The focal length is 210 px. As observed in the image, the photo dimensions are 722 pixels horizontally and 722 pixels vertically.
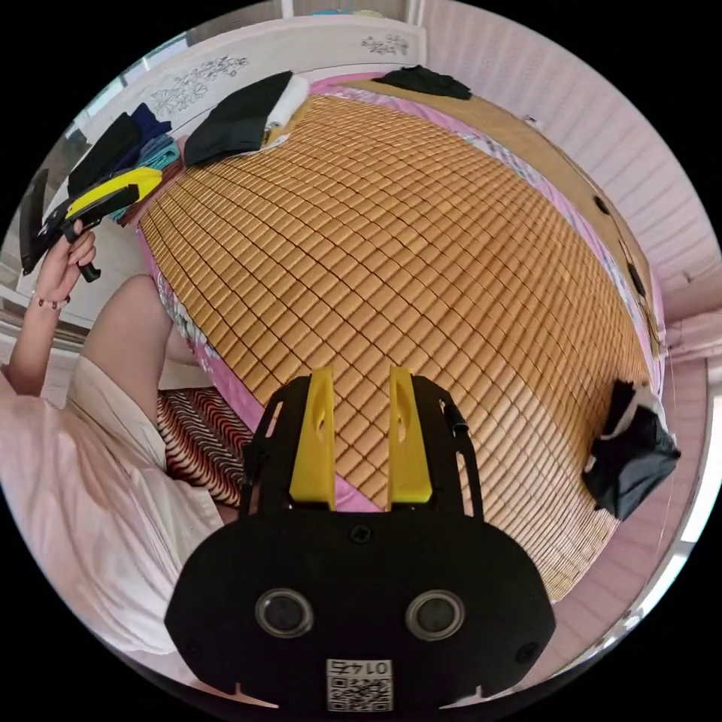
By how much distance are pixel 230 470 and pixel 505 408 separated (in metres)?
0.561

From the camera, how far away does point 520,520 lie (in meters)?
0.314

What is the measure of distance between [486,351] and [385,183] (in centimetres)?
44.7

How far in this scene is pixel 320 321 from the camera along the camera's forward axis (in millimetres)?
349

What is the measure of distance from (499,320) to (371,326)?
258 millimetres

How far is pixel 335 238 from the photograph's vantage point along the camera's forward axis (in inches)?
14.45

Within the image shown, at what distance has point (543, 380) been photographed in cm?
34.4

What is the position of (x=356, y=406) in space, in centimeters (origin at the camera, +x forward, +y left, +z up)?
(33.3, 0.4, -6.2)

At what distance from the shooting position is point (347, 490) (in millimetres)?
319

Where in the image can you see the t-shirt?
[233, 120]

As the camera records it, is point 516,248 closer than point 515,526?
No

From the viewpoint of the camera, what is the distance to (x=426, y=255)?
375mm

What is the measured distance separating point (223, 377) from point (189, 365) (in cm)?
47.1

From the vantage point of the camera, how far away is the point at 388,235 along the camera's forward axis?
1.227 ft

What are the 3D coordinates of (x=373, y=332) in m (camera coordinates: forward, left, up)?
(0.349, -0.025, 0.058)

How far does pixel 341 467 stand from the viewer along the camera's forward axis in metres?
0.319

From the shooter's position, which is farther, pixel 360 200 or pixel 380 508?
pixel 360 200
